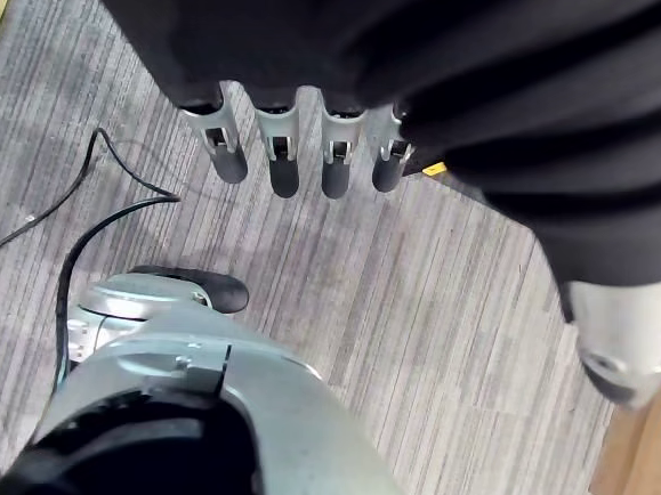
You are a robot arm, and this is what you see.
> Depth to pixel column 475, row 212, please.
Options: 121 cm | 77 cm
77 cm
> I'd like the distance from the camera to pixel column 50, row 233.
Options: 16 cm | 50 cm | 28 cm
50 cm
> How far away does pixel column 441, row 321 sit from the point where this was shot?
Options: 75 cm | 52 cm
75 cm
